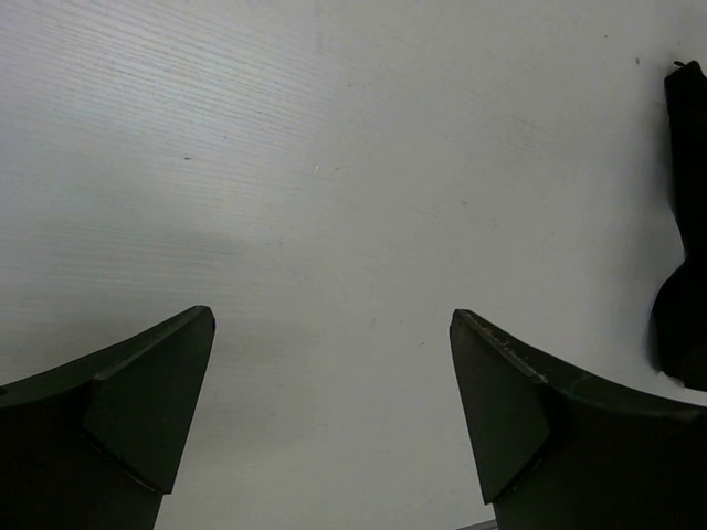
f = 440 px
Is the distance from the camera to the spot at pixel (641, 170) greater than the distance to the spot at pixel (84, 125)?
Yep
Please tell me the depth of the spot at pixel (275, 236) as seen from the camera.
28 centimetres
Which is at a greater distance from the camera, the spot at pixel (49, 160) or the spot at pixel (590, 330)?
The spot at pixel (590, 330)
Is the spot at pixel (581, 448) less than 11 centimetres out from the lens?
Yep
In this image, is the spot at pixel (172, 220) over 10 centimetres away from the camera?
Yep
Tell me the distance between the spot at pixel (641, 170) and the spot at pixel (581, 448).
49 centimetres
